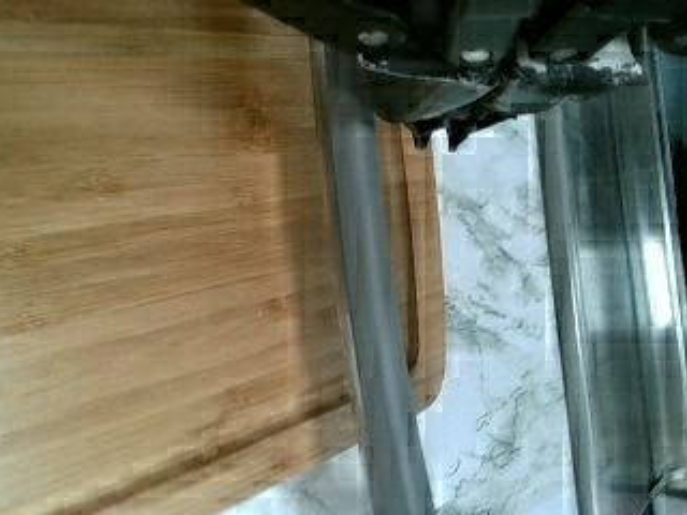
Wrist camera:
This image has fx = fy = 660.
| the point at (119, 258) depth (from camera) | 169mm |
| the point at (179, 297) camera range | 180mm |
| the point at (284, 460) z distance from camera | 200mm |
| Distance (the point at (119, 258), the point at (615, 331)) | 246mm |
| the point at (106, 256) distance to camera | 167mm |
